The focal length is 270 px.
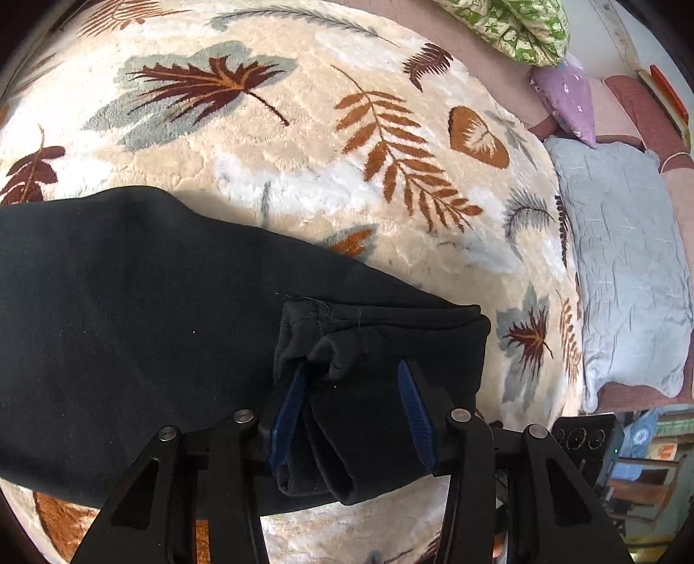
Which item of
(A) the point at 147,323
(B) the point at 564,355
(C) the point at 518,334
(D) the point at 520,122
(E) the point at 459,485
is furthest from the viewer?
(D) the point at 520,122

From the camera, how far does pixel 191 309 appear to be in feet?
0.309

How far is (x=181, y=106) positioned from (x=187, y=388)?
0.536 feet

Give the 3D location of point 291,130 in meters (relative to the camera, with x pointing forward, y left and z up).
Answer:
(0.146, 0.039, 0.108)

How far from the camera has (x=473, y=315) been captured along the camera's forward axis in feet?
0.512

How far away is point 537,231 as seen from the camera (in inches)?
12.20

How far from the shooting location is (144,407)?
0.080 metres

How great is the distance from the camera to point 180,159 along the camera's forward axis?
4.23 inches

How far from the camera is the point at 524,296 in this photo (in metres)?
0.252

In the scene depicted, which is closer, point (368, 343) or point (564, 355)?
point (368, 343)

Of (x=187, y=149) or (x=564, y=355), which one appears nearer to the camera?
(x=187, y=149)

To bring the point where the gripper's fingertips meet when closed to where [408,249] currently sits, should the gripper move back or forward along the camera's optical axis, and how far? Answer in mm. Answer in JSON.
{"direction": "forward", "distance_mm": 44}

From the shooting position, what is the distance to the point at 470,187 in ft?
0.773

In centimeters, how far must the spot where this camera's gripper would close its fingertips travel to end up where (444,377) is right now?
5.5

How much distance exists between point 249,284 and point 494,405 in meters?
0.216

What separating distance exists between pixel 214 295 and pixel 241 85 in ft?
0.502

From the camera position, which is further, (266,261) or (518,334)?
(518,334)

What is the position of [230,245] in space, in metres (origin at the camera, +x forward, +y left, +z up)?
(0.104, 0.052, 0.022)

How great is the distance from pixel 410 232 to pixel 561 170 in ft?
1.922

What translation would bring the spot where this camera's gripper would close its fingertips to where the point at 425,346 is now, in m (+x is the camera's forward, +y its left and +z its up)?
(0.003, -0.039, 0.009)

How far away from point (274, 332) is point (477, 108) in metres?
0.447

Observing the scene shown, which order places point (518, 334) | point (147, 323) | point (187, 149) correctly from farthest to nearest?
point (518, 334)
point (187, 149)
point (147, 323)

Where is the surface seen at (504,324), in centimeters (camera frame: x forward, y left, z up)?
(22.2, -14.6, -2.7)

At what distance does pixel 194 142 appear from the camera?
0.370 feet

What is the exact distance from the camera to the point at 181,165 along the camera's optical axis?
108 mm

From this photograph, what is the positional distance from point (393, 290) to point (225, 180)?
10.7 cm

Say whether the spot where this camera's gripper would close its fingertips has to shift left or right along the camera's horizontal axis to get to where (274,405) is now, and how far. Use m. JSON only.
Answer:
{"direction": "left", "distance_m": 0.024}
